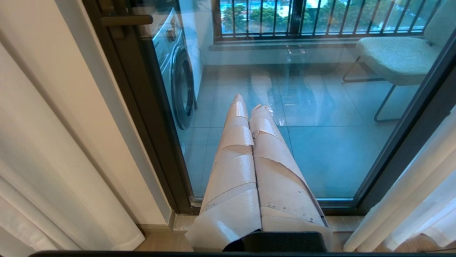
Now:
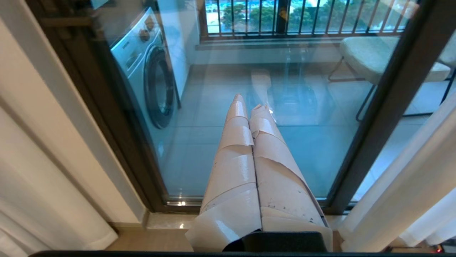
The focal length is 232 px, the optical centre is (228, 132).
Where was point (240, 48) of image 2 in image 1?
[254, 49]
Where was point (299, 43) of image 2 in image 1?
[315, 43]
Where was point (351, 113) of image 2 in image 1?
[368, 113]
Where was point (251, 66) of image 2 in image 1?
[266, 67]
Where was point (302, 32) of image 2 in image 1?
[317, 32]
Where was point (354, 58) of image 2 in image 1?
[371, 58]
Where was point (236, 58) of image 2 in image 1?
[251, 59]
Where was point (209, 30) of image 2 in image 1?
[225, 32]
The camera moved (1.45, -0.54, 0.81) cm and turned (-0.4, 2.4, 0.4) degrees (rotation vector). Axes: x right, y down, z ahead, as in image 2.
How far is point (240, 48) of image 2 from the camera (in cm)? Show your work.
In image 1: (254, 49)
Lens distortion: small
Without the rotation = (254, 49) rotated by (0.4, -2.4, -0.4) degrees = (244, 47)
Shift in x = 244 - 240 = 4 px, too small to triangulate
Estimated depth ≈ 65.0 cm
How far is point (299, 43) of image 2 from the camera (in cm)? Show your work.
In image 1: (315, 43)
Lens distortion: small
Without the rotation = (315, 43) rotated by (0.4, -2.4, -0.4) degrees = (304, 42)
Shift in x = 304 - 299 = 5 px, too small to triangulate
Estimated depth ≈ 63.1 cm
